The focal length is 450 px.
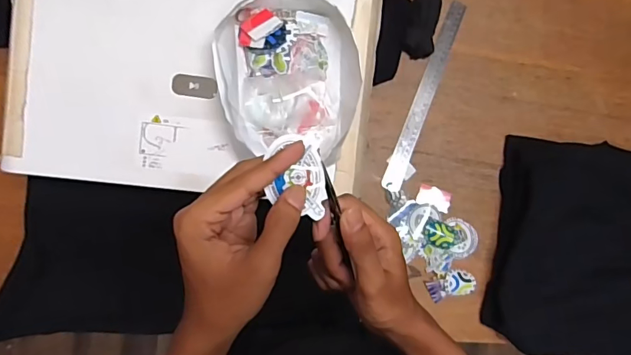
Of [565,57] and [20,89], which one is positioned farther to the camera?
[565,57]

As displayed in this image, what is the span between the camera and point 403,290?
0.36m

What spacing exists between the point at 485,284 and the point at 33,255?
2.191 ft

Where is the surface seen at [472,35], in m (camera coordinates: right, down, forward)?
(0.261, -0.231, 0.747)

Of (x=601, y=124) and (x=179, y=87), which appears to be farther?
(x=601, y=124)

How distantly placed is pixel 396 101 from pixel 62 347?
1287 mm

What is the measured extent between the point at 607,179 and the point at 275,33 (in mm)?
586

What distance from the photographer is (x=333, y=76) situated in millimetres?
561

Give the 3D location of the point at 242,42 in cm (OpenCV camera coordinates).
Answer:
(-8.0, -15.1, 54.4)

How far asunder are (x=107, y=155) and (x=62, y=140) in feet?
0.17

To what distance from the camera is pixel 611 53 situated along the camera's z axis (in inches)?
29.76

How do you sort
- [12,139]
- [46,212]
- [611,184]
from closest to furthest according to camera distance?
[12,139]
[46,212]
[611,184]

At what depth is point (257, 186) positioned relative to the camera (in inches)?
12.30

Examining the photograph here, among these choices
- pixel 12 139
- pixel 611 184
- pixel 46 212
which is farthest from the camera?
pixel 611 184

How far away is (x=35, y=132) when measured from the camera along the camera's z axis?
550 millimetres

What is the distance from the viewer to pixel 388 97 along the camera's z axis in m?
0.74

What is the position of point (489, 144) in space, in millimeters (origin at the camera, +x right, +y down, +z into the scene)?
(294, -55, 742)

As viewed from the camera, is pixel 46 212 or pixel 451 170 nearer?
pixel 46 212

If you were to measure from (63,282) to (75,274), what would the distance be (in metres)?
0.02

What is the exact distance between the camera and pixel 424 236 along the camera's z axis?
0.71m

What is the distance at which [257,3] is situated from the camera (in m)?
0.55

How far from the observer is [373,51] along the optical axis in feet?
1.93

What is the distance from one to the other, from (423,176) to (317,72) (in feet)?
0.90
